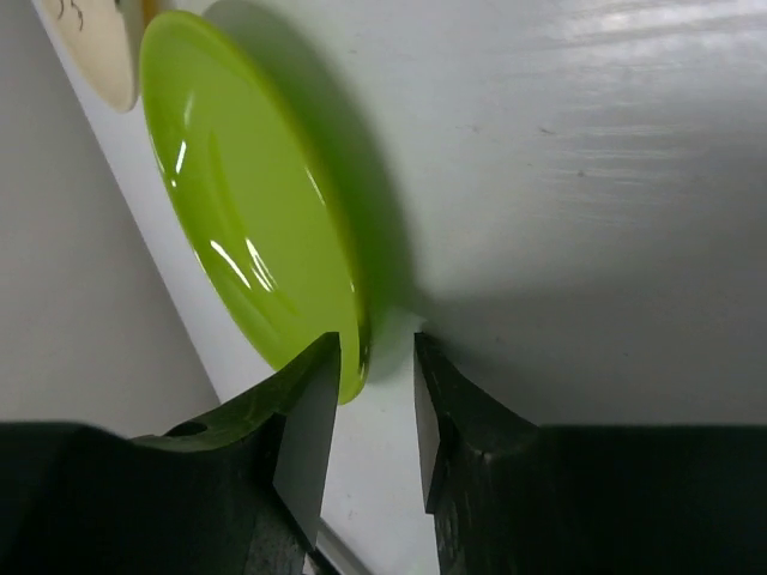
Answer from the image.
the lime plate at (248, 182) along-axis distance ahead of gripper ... 6 centimetres
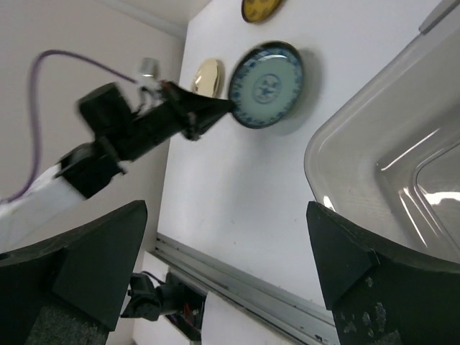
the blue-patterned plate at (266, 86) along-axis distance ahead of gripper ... 33 centimetres
